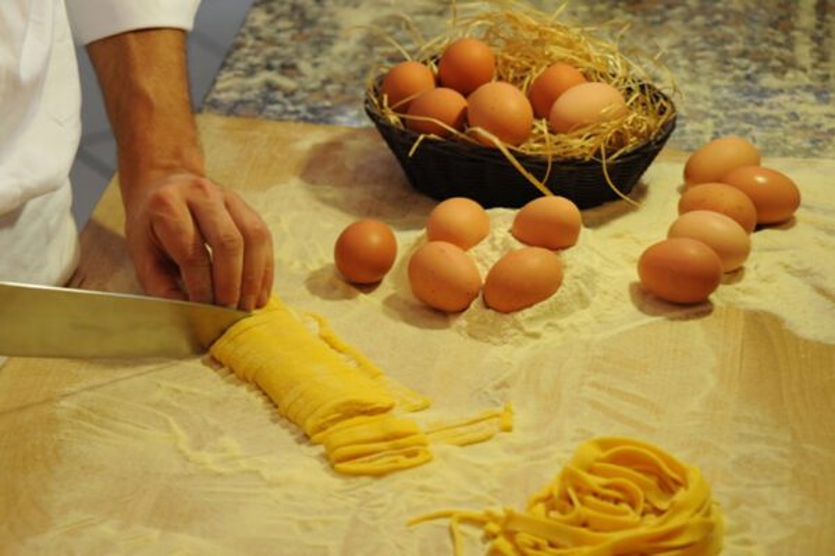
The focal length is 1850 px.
The span of the egg at pixel (522, 279) along its longest direction is 0.06 meters.
Of the wicker basket at pixel (504, 177) and the yellow egg pasta at pixel (341, 395), the one nearer the lens is the yellow egg pasta.
The real width of the yellow egg pasta at pixel (341, 395) is roughly 0.07 meters.
The estimated depth of the egg at pixel (522, 279) from the camera is 1.29 meters.
The egg at pixel (522, 279) and the wicker basket at pixel (504, 177) sit about 0.14 meters from each other.
The width of the egg at pixel (522, 279) is 0.04 meters.
